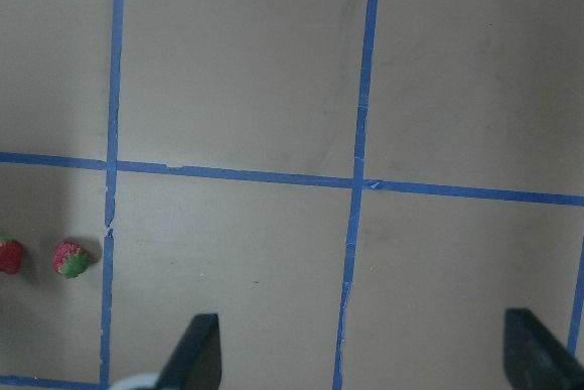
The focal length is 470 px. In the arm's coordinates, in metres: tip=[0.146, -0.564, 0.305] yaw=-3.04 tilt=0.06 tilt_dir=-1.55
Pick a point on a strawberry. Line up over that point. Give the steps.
Strawberry: pixel (73, 258)
Spot straight below the gripper: (338, 199)
Gap right in the picture ≈ -0.255 m
Gap up in the picture ≈ -0.049 m
Picture right, in the arm's axes = (cos(yaw), sin(yaw)) = (cos(-3.04), sin(-3.04)) = (-0.995, -0.101)
Picture up, in the arm's axes = (-sin(yaw), cos(yaw)) = (0.101, -0.995)
Move = gap right × picture right + gap up × picture up = -0.255 × (-0.995, -0.101) + (-0.049) × (0.101, -0.995) = (0.249, 0.075) m
New position = tip + move = (0.146, -0.564) + (0.249, 0.075) = (0.395, -0.489) m
Distance to move = √(0.249² + 0.075²) = 0.260 m
Lined up already (within 0.02 m)? 0.260 ≥ 0.02, so no
